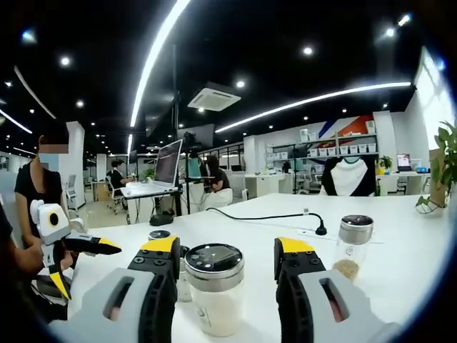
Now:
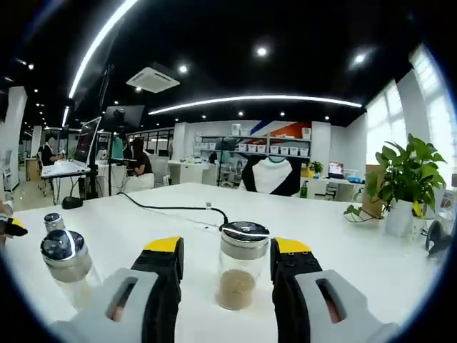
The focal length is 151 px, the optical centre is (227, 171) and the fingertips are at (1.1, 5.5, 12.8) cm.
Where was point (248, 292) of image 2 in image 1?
[353, 280]
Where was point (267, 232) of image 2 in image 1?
[371, 221]
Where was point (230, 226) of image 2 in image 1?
[347, 220]
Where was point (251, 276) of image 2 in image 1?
[355, 264]
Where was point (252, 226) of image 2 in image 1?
[360, 217]
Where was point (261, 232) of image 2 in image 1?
[367, 221]
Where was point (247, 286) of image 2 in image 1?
[353, 273]
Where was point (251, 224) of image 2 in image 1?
[359, 216]
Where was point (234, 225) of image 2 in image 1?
[349, 218]
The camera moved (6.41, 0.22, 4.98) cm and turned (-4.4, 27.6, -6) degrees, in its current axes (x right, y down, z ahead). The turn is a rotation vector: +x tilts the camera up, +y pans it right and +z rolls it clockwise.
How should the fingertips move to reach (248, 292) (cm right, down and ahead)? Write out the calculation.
In image 1: (353, 280)
Lens distortion: too large to triangulate
Depth by eye ≈ 14.0 cm
Right of the camera ≈ 2.6 cm
Down from the camera ≈ 14.9 cm
Offset = (right, down, depth) − fingertips = (2.6, 14.9, 14.0) − (1.1, 5.5, 12.8) = (1.5, 9.4, 1.2) cm
Between the fingers? no
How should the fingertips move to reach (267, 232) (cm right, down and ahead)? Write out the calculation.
In image 1: (371, 221)
Lens distortion: too large to triangulate
Depth by eye ≈ 15.3 cm
Right of the camera ≈ 4.4 cm
Down from the camera ≈ 6.8 cm
Offset = (right, down, depth) − fingertips = (4.4, 6.8, 15.3) − (1.1, 5.5, 12.8) = (3.3, 1.3, 2.5) cm
Between the fingers? no
